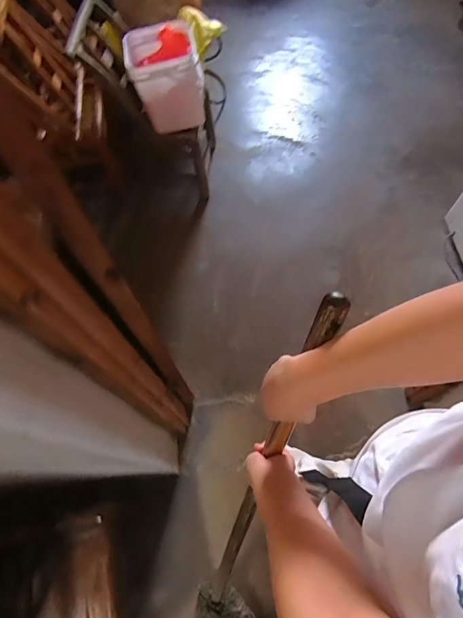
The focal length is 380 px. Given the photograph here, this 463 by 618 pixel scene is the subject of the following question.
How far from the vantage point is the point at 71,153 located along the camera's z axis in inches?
60.70

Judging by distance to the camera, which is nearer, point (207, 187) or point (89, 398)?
point (89, 398)

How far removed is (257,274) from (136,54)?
3.170 feet

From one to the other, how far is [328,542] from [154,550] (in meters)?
1.020

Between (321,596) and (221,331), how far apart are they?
4.049 ft

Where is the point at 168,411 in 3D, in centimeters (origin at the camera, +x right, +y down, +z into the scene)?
(-16.5, 26.9, 101.3)

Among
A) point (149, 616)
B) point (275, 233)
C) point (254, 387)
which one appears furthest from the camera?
point (275, 233)

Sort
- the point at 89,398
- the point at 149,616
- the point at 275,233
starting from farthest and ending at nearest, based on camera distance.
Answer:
the point at 275,233, the point at 149,616, the point at 89,398

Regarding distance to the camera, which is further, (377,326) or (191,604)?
(191,604)

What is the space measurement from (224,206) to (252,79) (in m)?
0.822

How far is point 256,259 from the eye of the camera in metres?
1.670

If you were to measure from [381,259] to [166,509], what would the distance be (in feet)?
4.473

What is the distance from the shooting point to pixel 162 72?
1.272 m

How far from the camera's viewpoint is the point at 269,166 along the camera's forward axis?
1878mm

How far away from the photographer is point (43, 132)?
1.439 metres

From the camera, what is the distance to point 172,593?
118.7 cm

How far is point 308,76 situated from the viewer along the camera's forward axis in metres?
2.107

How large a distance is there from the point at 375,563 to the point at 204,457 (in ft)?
3.343

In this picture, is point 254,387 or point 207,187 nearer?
point 254,387

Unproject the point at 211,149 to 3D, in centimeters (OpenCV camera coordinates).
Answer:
(-9.8, -78.1, 188.7)

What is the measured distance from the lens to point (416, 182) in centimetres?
172.9

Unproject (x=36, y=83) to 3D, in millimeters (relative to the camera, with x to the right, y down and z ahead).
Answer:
(-783, -906, 1544)

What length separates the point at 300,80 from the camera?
82.51 inches
